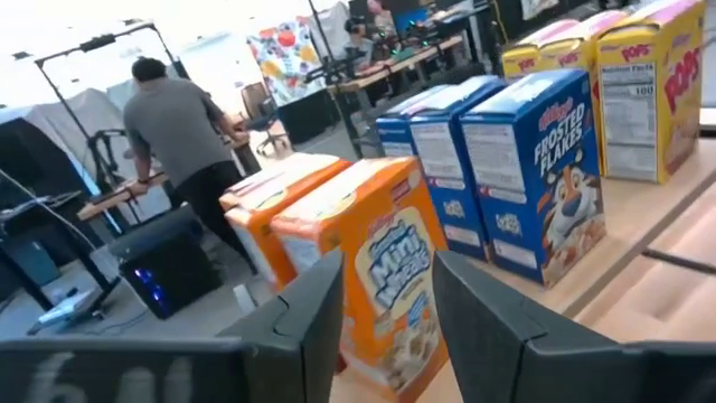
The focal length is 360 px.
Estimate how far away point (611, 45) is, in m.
0.262
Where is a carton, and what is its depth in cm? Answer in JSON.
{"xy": [520, 56], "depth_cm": 33.3}
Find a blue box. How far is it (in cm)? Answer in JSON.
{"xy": [530, 138], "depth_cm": 19.8}
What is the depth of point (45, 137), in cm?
293.9
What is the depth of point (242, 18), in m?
4.331
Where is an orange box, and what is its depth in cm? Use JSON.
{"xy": [262, 197], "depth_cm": 21.3}
